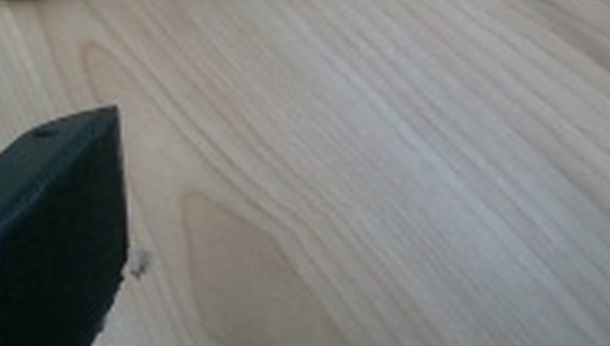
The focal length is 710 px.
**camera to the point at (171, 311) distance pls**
About 15.5 centimeters.

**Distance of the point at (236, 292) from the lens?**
About 15.6 centimeters.

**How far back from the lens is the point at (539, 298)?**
About 15.1 centimeters.

